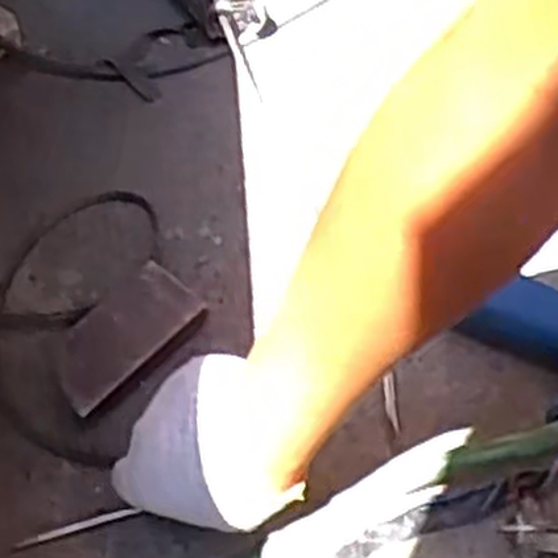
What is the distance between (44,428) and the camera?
26.02 inches

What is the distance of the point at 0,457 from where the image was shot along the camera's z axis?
653 mm

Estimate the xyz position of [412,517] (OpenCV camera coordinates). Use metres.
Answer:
(0.079, 0.142, 0.599)

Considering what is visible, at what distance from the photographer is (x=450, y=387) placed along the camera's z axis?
2.166 feet

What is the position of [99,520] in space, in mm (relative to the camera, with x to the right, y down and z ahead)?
(-112, 151, 617)

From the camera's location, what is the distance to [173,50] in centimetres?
90.5

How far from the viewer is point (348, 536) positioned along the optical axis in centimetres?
59.8

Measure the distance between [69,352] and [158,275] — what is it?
8.2 centimetres

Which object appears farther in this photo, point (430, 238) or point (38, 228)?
point (38, 228)

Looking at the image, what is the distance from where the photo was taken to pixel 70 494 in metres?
0.63

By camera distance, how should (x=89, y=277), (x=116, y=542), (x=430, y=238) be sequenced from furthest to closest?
(x=89, y=277)
(x=116, y=542)
(x=430, y=238)

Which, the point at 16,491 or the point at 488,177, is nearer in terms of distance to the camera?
the point at 488,177

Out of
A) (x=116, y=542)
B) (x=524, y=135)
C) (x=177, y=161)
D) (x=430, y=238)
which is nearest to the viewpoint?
(x=524, y=135)

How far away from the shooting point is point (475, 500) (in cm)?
60.2

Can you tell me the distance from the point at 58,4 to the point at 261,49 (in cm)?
23.6

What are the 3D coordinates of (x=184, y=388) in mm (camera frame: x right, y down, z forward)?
(-52, 60, 547)

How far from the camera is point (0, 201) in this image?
0.80 meters

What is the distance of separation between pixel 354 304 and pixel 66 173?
437 millimetres

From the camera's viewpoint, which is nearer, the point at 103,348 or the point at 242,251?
the point at 103,348

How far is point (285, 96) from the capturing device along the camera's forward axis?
3.005ft

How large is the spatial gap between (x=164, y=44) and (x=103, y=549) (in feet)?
1.61

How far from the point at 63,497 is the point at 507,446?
0.909 ft

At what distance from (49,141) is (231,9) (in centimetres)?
19.7
